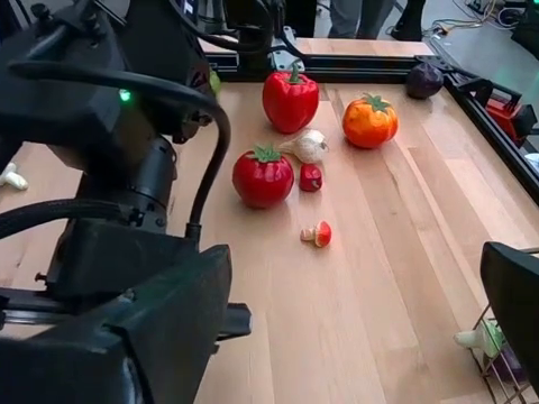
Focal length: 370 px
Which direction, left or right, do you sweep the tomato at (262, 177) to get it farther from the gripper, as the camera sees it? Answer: left
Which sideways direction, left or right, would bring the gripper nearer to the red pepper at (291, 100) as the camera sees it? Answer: left
